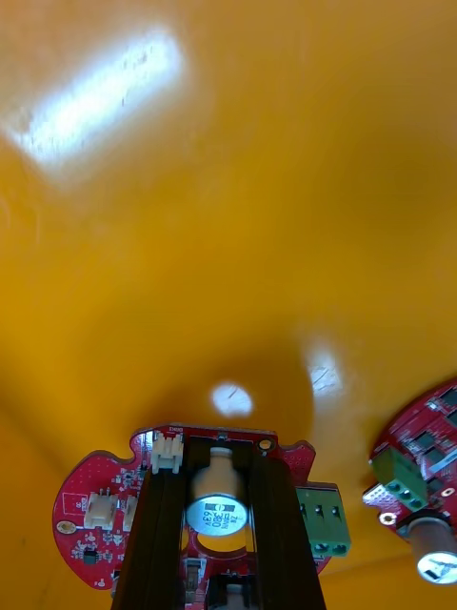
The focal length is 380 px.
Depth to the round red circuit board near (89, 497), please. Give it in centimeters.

It's 11.3 centimeters away.

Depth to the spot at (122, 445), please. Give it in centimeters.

It's 15.0 centimeters away.

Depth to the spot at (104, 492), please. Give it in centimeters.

It's 11.4 centimeters away.

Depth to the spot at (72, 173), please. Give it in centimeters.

It's 10.7 centimeters away.

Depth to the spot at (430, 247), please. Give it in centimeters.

It's 10.8 centimeters away.

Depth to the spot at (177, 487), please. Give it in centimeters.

It's 9.3 centimeters away.

